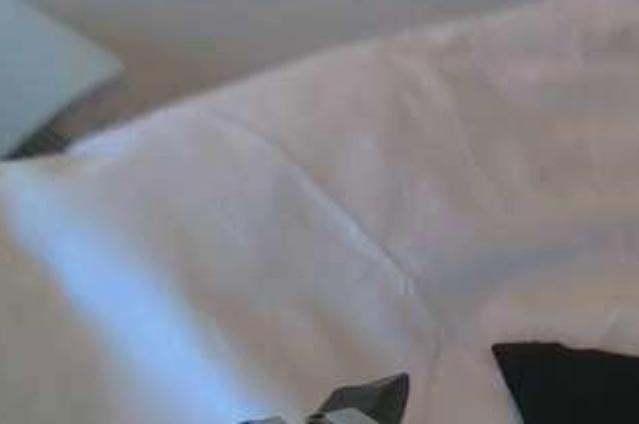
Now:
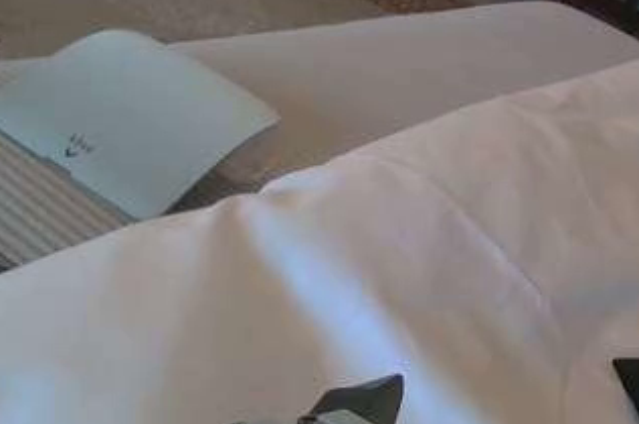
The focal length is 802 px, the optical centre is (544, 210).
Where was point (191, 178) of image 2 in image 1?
[11, 139]
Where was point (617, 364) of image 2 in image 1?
[497, 350]
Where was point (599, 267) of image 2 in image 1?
[478, 236]
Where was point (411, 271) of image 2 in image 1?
[232, 252]
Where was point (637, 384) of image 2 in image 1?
[519, 374]
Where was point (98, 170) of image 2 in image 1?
out of view
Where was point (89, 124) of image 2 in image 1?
out of view
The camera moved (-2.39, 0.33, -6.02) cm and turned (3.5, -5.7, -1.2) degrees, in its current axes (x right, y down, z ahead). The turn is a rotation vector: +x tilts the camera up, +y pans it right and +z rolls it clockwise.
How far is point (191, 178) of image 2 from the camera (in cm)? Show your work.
In image 1: (11, 139)
Lens distortion: too large to triangulate
Estimated depth ≈ 61.6 cm
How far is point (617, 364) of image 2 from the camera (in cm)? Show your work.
In image 1: (497, 350)
Lens distortion: small
Corrected for the turn = (497, 350) rotated by (-3.5, 5.7, 1.2) degrees = (573, 401)
Shift in x = 573 - 617 = -44 px
Pixels from centre = 573 - 544 = 29 px
Depth = (focal length × move right - pixels from centre × move ahead) / shift = (802 × (-2.39) - 29 × (-6.02)) / (-44) = (-1916.78 - (-174.58)) / (-44) = -1742.2 / (-44) = 39.6 cm
